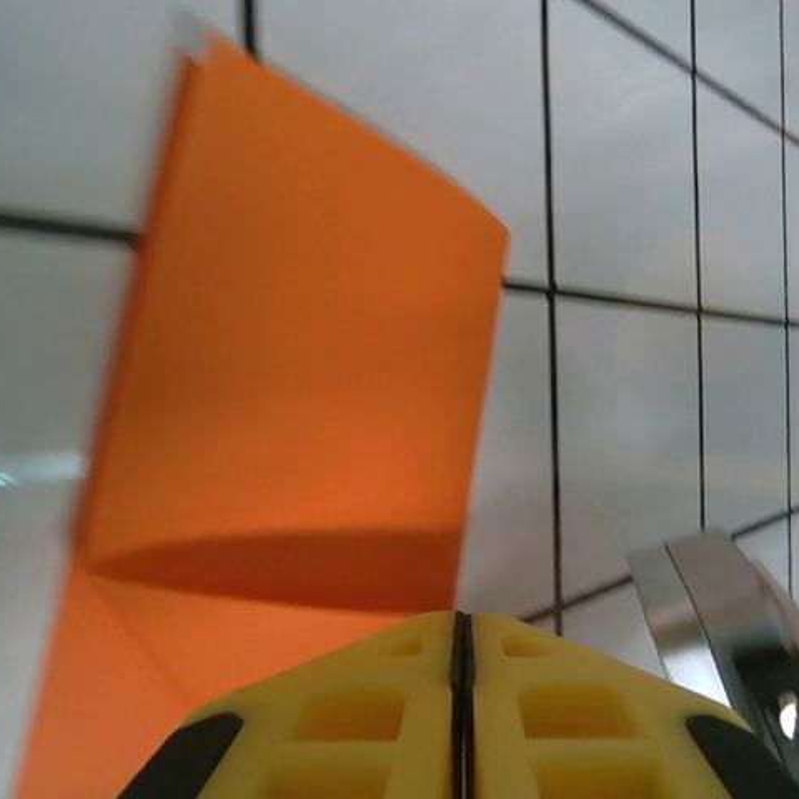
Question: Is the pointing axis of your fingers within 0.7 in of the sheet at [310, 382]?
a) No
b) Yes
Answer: a) No

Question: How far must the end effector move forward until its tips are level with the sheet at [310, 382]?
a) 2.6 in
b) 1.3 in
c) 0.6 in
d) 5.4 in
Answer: a) 2.6 in

